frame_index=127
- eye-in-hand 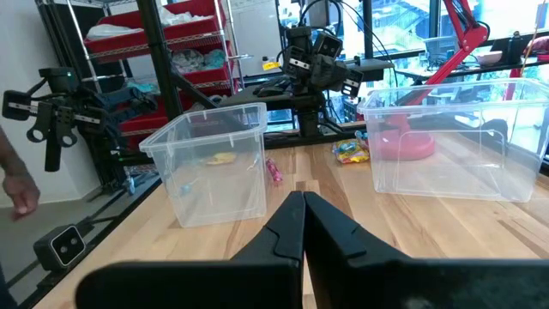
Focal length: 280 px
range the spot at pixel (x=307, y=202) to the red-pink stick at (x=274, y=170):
1.7 ft
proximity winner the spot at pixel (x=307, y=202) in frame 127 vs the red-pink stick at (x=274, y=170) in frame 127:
the spot at pixel (x=307, y=202) in frame 127
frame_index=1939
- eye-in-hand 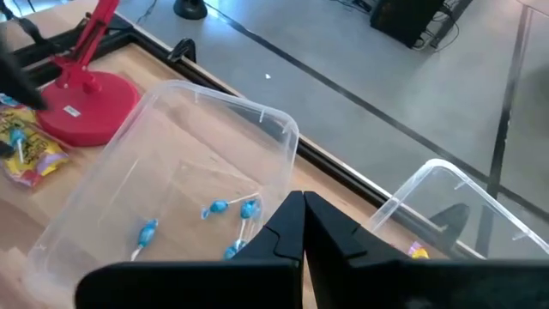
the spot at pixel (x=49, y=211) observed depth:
1.2 ft
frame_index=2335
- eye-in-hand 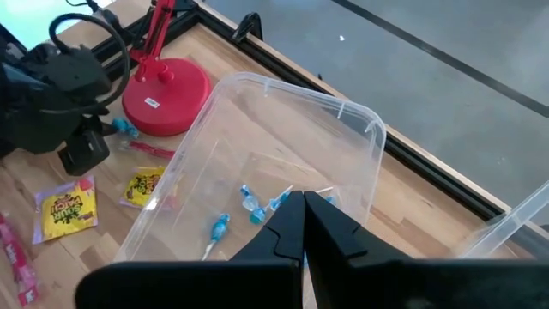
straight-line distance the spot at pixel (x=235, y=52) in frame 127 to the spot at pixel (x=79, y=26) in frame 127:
4.2 ft
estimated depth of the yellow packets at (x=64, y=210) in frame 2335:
1.3 ft
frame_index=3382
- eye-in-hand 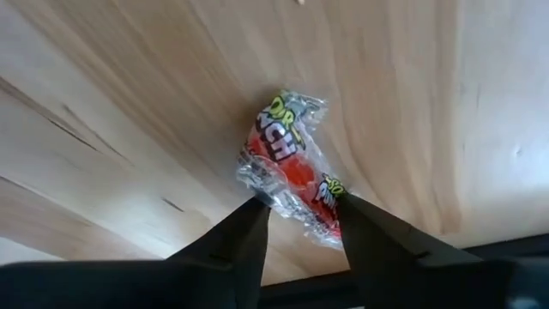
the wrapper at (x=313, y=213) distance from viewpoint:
0.3 ft
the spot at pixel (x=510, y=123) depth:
0.3 ft
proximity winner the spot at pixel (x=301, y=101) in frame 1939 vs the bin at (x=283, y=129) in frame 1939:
the bin at (x=283, y=129) in frame 1939
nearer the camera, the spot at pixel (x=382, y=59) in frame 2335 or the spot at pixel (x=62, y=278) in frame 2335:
the spot at pixel (x=62, y=278) in frame 2335
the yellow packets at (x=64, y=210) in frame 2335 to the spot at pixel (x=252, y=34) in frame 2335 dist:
1.4 ft
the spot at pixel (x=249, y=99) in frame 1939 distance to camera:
5.8 ft
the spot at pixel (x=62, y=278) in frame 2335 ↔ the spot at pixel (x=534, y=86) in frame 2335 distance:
7.3 ft
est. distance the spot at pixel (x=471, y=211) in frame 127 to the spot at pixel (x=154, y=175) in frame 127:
2.2 ft
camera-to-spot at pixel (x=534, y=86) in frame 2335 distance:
5.3 ft
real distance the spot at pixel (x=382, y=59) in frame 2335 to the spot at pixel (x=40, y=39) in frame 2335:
5.3 ft
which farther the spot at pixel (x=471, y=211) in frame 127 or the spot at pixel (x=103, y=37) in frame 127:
the spot at pixel (x=103, y=37) in frame 127
